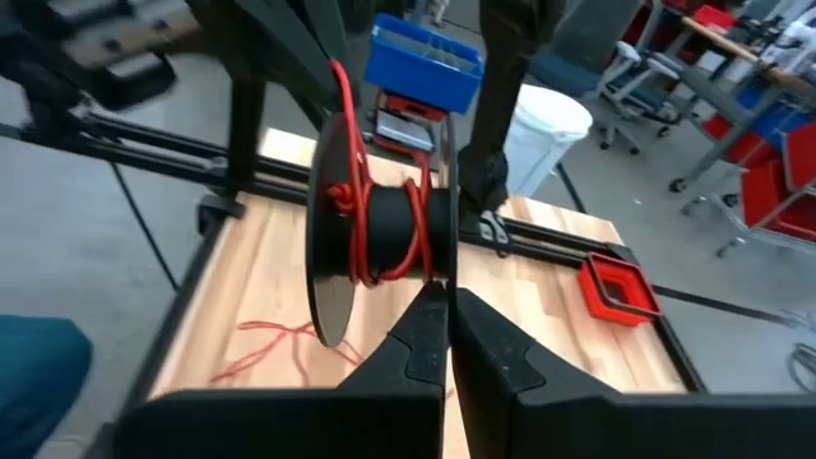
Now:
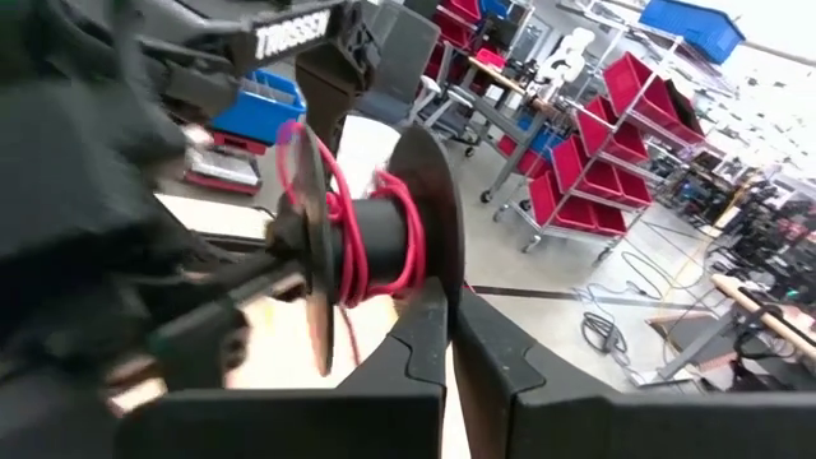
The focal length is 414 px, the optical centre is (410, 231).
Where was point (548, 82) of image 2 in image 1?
[798, 45]
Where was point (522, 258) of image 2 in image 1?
[714, 262]
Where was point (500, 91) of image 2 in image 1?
[720, 58]
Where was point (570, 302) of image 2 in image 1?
[776, 326]
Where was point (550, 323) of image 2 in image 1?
[740, 347]
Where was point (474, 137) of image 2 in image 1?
[674, 114]
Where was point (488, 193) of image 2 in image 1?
[681, 181]
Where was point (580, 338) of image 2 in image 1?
[785, 373]
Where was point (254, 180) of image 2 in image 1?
[429, 146]
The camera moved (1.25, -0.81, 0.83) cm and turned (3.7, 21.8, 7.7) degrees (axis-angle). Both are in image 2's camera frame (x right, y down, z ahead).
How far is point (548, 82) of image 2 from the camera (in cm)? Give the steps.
In image 1: (798, 45)
Lens distortion: small
Corrected for the turn = (798, 45) rotated by (-3.7, -21.8, -7.7) degrees = (548, 81)
Shift in y = 81 - 82 = -1 px, too small to triangulate
Estimated depth ≈ 352.5 cm
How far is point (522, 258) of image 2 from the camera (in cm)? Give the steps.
In image 1: (714, 262)
Lens distortion: small
Corrected for the turn = (714, 262) rotated by (-3.7, -21.8, -7.7) degrees = (521, 257)
Shift in x = 521 - 522 = -1 px, too small to triangulate
Estimated depth ≈ 315.3 cm
